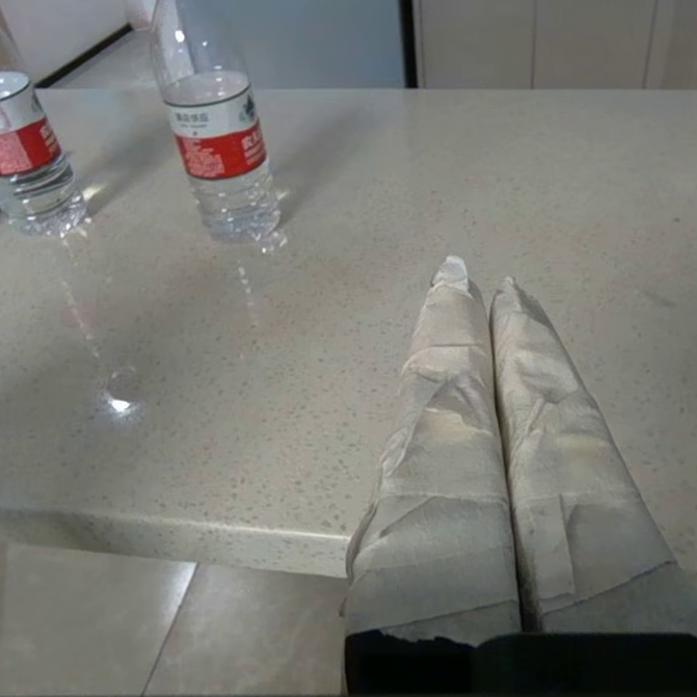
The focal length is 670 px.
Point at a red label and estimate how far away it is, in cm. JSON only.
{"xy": [224, 156], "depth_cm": 48.7}
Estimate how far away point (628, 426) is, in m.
0.376
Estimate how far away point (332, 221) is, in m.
0.558
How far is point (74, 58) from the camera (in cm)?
346.5
